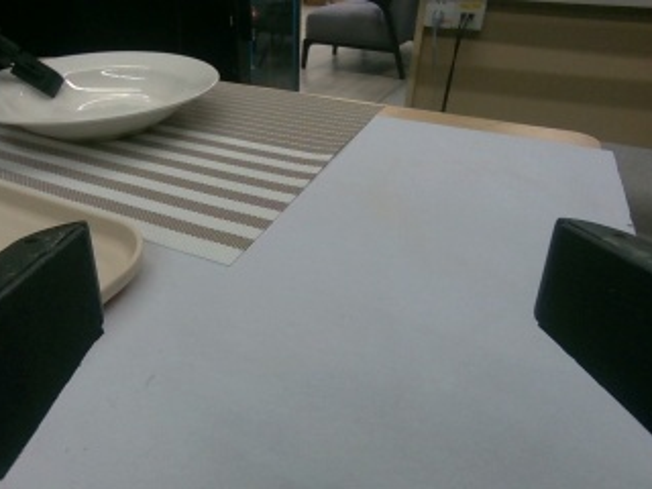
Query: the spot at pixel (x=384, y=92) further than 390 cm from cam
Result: Nope
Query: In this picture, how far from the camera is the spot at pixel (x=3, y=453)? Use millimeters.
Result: Maybe 57 mm.
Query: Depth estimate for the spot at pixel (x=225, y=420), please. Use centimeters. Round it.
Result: 15 cm, roughly.
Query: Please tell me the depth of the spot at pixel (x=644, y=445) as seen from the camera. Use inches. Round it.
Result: About 6 in.
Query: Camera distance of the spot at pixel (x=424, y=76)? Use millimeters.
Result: Depth: 1495 mm.
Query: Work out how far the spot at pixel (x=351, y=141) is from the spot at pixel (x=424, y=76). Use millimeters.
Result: Approximately 1255 mm.
